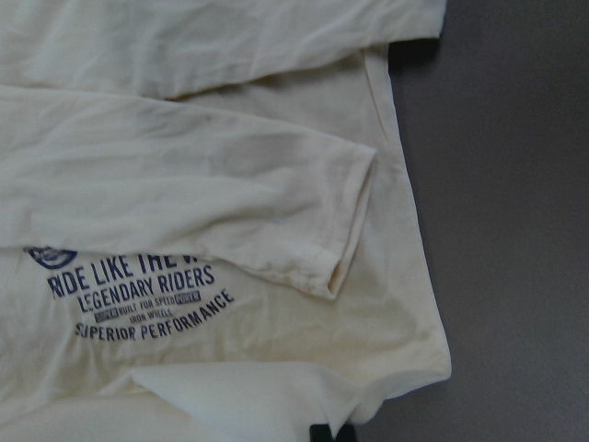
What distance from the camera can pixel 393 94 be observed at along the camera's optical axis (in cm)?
23.9

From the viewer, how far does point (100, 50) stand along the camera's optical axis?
271 mm

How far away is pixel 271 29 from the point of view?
9.64 inches

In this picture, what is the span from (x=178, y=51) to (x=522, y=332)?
0.264m

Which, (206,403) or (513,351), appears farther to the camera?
(513,351)

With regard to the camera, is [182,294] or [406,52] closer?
[406,52]

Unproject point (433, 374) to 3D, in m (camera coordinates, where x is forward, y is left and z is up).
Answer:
(0.259, -0.084, -0.094)

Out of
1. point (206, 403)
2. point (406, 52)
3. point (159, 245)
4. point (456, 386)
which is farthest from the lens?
point (159, 245)

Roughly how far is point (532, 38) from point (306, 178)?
14.0 cm

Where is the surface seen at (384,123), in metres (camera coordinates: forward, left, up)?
(0.243, -0.051, 0.055)

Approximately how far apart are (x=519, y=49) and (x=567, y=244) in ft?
0.354

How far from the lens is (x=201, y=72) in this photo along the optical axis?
0.258 meters

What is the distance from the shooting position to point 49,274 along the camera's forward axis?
1.016ft

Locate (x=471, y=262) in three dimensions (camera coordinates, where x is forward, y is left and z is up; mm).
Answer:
(245, -101, -25)

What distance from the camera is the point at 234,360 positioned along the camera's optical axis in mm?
289

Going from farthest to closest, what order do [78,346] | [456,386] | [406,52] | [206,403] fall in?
[78,346] → [456,386] → [406,52] → [206,403]

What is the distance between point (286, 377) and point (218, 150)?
0.476 feet

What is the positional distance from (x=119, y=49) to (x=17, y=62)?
0.078m

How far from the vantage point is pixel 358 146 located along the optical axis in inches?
9.74

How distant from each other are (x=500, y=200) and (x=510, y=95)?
5.6cm

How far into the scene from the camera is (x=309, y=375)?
178 millimetres

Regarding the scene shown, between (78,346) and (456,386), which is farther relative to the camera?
(78,346)

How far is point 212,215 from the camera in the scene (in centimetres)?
27.4
